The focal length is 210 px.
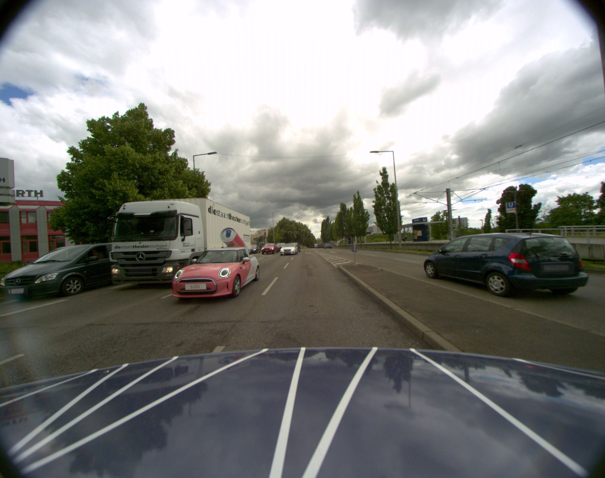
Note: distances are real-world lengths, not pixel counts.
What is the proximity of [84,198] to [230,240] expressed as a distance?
50.8ft

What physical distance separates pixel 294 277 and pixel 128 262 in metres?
6.30

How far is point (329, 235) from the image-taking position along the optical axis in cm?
6459

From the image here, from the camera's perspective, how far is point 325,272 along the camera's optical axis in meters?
10.6

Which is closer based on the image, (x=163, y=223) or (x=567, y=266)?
(x=567, y=266)

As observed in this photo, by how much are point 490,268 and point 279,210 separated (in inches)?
2333

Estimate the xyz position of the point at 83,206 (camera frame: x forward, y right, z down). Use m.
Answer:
(12.76, -13.21, -2.08)

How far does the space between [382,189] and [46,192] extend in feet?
138

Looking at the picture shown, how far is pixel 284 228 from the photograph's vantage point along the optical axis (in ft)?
247

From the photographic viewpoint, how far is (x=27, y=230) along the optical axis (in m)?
24.6

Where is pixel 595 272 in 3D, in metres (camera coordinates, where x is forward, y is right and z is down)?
(3.59, 4.94, 0.52)

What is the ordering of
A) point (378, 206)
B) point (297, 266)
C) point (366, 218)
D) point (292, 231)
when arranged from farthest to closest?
1. point (292, 231)
2. point (366, 218)
3. point (378, 206)
4. point (297, 266)

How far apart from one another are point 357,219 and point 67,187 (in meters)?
33.6

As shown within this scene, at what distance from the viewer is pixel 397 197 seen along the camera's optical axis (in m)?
26.6

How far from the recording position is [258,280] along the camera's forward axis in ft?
28.3

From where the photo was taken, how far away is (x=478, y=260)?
573 centimetres

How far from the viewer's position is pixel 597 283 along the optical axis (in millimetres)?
3555

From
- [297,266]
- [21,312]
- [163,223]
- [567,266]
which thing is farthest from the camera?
[297,266]

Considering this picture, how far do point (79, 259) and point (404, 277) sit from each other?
1245 centimetres

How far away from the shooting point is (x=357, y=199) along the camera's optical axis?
37269 millimetres

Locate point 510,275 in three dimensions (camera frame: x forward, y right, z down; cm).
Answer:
(484, 471, 77)

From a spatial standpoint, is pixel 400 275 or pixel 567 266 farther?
pixel 400 275

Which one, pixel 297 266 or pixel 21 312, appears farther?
pixel 297 266
